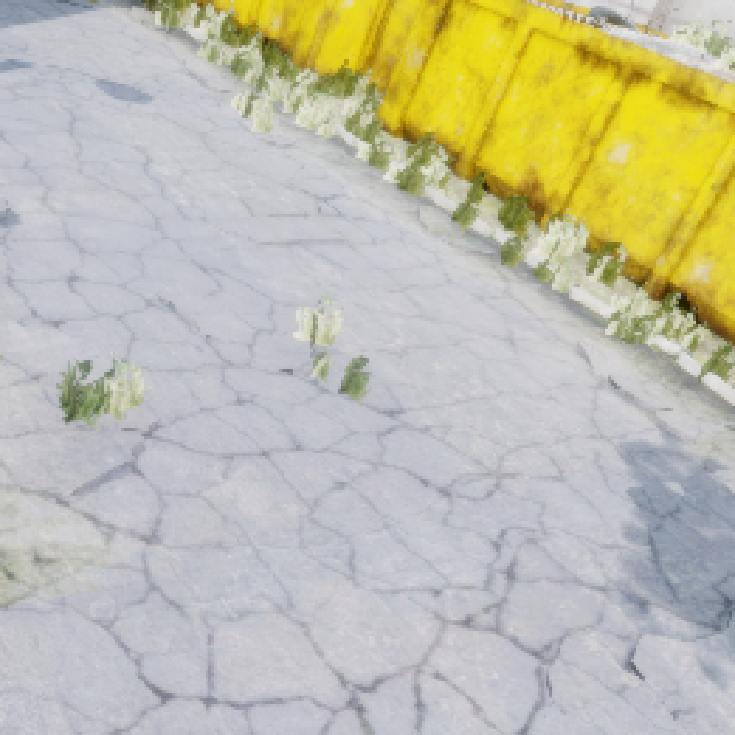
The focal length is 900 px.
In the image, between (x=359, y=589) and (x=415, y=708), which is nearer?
(x=415, y=708)

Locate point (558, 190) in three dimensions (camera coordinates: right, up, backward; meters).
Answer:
(2.52, 2.48, -13.31)

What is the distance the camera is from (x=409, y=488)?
6453 millimetres

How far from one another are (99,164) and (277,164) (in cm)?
290

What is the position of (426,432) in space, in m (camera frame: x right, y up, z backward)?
(0.40, -0.50, -7.23)

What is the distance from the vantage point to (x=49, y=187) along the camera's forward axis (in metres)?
8.62

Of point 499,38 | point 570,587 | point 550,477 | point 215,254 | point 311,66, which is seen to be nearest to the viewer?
point 570,587

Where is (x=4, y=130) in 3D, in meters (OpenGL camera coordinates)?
(-4.08, 2.66, -9.49)

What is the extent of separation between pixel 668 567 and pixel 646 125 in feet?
23.9

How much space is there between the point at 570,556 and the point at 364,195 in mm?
6752

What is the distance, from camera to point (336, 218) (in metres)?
10.9

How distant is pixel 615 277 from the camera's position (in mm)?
12180

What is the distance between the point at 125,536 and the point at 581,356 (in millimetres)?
6113

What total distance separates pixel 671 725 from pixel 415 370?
3.59 m

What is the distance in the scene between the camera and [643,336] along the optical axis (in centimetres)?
1044

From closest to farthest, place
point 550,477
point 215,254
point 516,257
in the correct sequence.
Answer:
point 550,477 < point 215,254 < point 516,257

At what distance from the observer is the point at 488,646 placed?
5.37 meters

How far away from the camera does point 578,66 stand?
1307 centimetres

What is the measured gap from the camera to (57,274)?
7155 mm

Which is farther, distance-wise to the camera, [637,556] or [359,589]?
[637,556]

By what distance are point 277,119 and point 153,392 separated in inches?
331

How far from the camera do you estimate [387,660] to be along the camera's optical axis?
194 inches

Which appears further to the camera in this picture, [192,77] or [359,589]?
[192,77]
